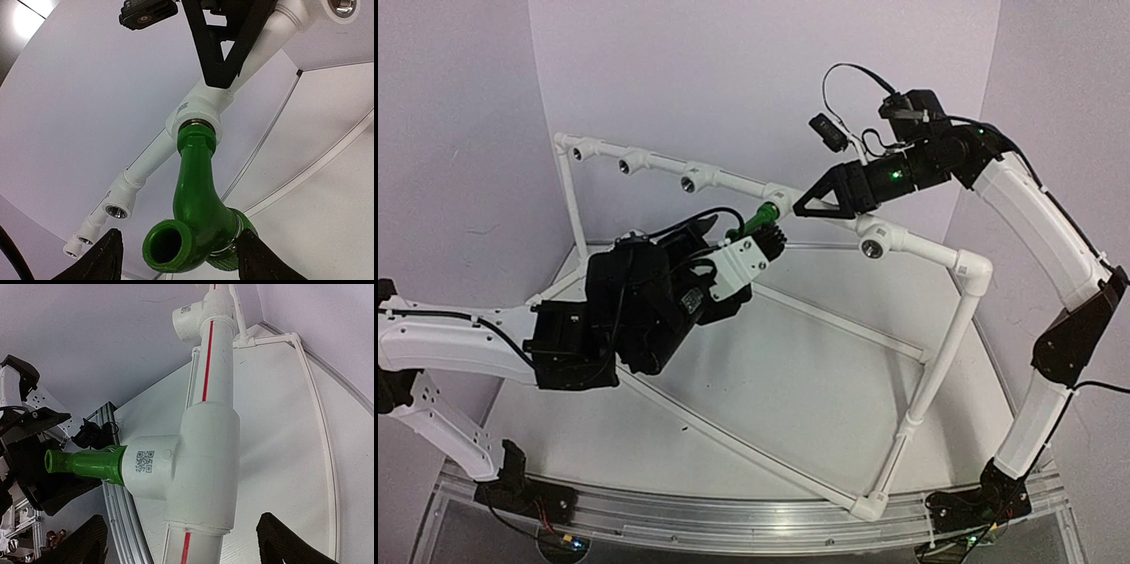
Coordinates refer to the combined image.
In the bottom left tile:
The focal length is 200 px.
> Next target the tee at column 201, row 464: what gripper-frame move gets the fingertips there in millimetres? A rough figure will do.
right by 7, up by 30 and forward by 12
